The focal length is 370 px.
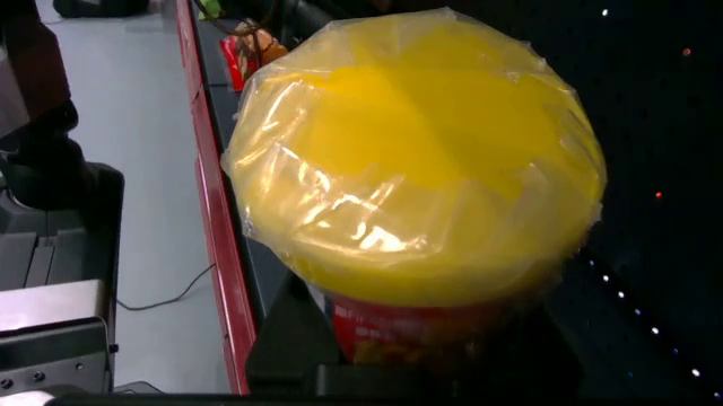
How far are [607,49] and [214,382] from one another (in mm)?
1218

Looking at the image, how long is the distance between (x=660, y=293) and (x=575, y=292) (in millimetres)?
70

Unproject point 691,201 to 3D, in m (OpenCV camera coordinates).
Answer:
(0.248, -0.002, 0.275)

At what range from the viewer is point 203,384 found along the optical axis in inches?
43.12

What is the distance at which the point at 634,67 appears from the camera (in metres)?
0.29

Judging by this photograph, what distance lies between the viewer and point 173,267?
4.300 ft

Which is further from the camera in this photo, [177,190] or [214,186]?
[177,190]

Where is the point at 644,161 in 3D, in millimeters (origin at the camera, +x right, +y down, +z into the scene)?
(232, -35, 301)

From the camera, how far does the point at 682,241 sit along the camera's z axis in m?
0.28

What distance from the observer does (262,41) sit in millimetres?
546

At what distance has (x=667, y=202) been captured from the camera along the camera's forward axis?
0.951ft

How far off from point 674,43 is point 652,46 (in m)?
0.01

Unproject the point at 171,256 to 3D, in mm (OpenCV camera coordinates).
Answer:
(-690, 191, 1340)

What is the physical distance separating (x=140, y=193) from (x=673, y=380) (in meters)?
1.70

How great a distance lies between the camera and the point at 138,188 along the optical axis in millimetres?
1535

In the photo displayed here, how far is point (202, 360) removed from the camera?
1136 millimetres

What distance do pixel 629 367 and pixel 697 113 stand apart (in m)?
0.22

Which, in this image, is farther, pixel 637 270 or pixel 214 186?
pixel 214 186

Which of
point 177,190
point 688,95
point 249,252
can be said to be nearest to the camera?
point 688,95

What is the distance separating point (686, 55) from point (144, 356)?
1.38 meters

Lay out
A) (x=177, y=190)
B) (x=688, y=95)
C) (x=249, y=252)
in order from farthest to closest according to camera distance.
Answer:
1. (x=177, y=190)
2. (x=249, y=252)
3. (x=688, y=95)

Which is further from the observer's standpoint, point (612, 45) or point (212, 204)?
point (212, 204)

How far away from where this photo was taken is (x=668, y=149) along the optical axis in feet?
0.93
